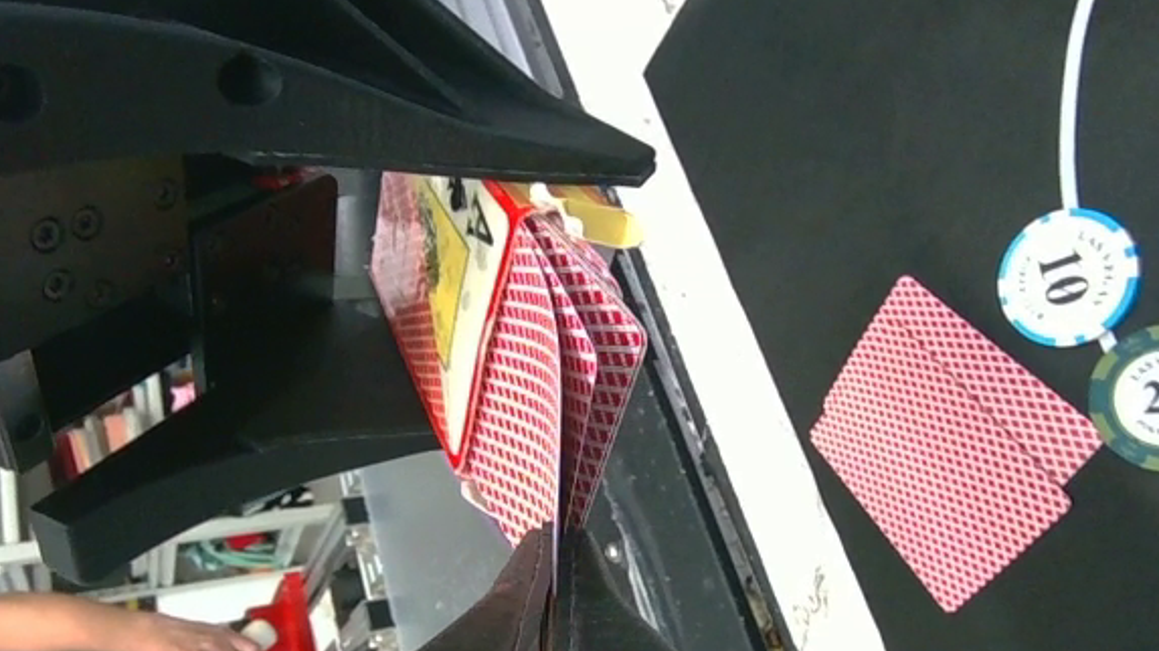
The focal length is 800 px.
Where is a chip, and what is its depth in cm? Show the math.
Position in the image: (1068, 271)
Endpoints: (1022, 230), (1115, 323)
Apparent size = sqrt((1115 - 1022)^2 + (323 - 230)^2) = 132 px
Actual size ≈ 3.9 cm
Depth = focal length * actual size / apparent size = 800 * 3.9 / 132 = 23.6 cm
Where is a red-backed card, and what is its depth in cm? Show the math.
Position in the image: (943, 480)
Endpoints: (840, 377), (1013, 559)
Apparent size = sqrt((1013 - 840)^2 + (559 - 377)^2) = 251 px
Actual size ≈ 9.0 cm
Depth = focal length * actual size / apparent size = 800 * 9.0 / 251 = 28.7 cm
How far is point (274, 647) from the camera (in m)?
1.030
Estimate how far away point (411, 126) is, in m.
0.142
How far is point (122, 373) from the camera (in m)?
0.176
